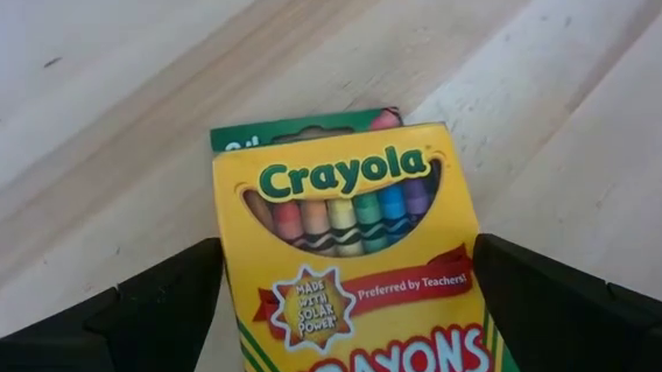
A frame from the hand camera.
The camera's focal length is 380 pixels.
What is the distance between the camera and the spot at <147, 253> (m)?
The spot at <147, 253> appears at a camera distance of 0.114 metres.
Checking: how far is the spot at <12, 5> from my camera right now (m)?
The range from the camera to the spot at <12, 5> is 0.127 metres.
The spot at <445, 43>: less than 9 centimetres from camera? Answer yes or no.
No
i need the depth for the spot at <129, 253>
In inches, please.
Seen from the camera, the spot at <129, 253> lies at a depth of 4.5 inches.
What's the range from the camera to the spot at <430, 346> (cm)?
In this image, the depth of the spot at <430, 346> is roughly 9.8 centimetres.
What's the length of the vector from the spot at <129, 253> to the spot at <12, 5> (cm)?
A string stretched from the spot at <129, 253> to the spot at <12, 5> would measure 9.6 centimetres.
